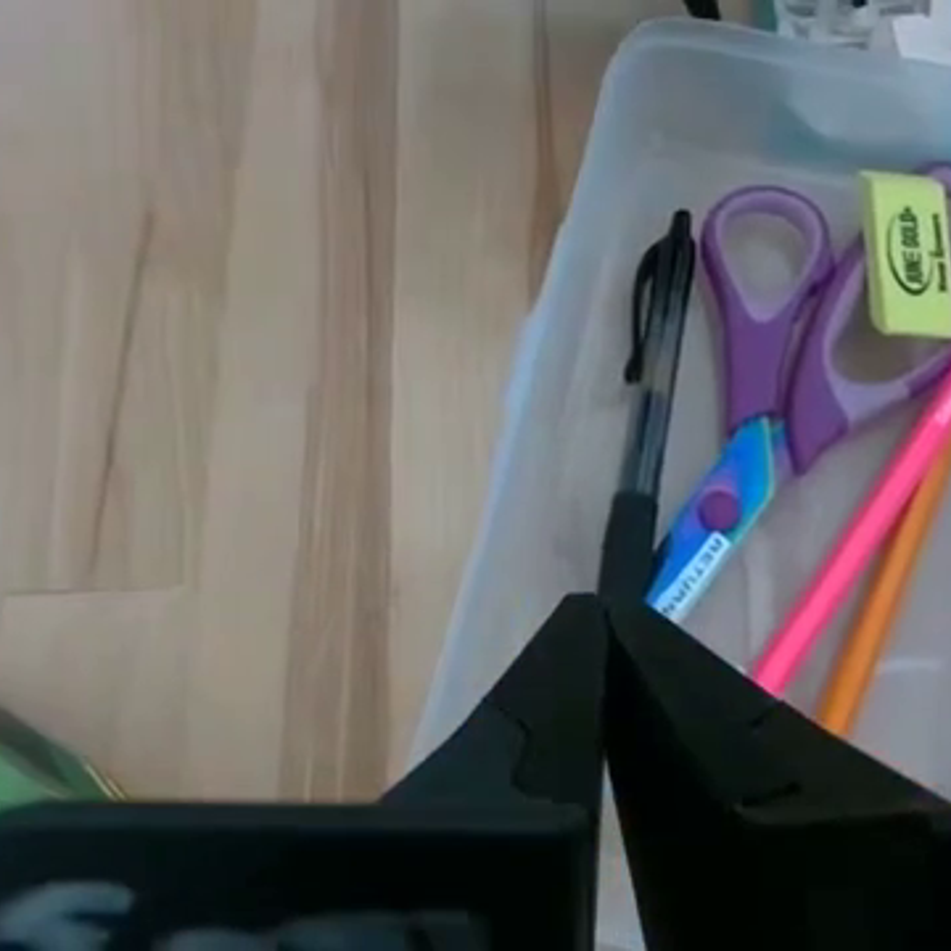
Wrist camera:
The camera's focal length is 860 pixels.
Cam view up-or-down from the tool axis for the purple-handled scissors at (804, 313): up
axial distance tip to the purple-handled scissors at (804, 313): 12.8 centimetres
